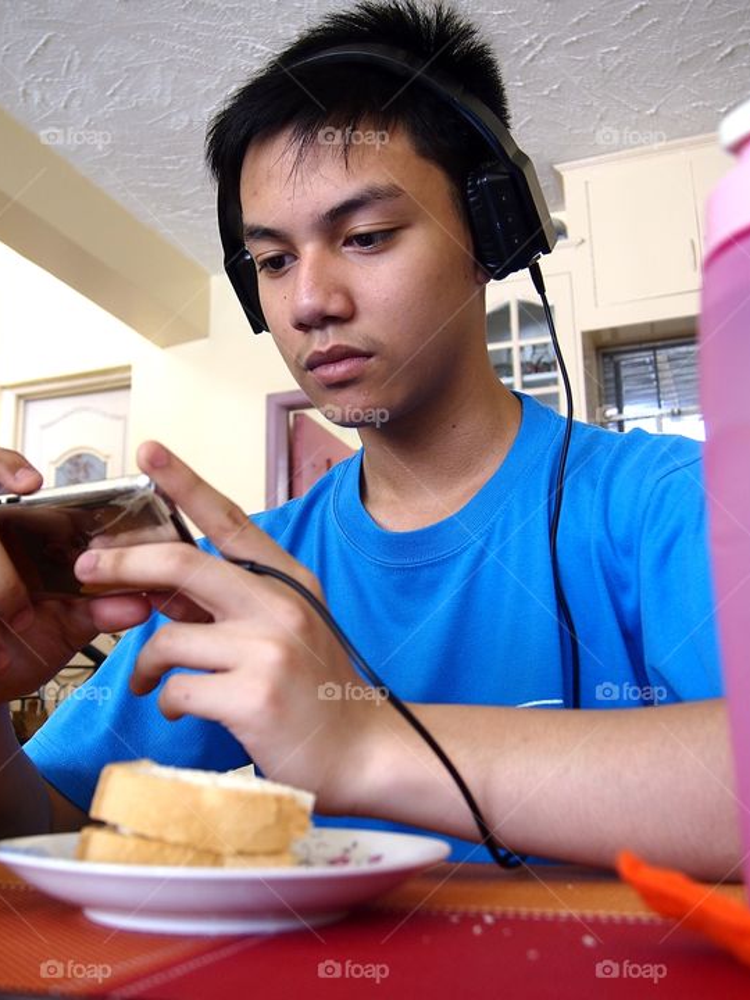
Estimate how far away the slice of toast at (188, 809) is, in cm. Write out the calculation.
Edges: (96, 783), (309, 830)
Actual size ≈ 8.7 cm
Size in pixels = √((309 − 96)² + (830 − 783)²) = 218 px
Focal length ≈ 950 px
Depth = focal length × actual size ÷ size in pixels = 950 × 8.7 ÷ 218 = 37.9 cm
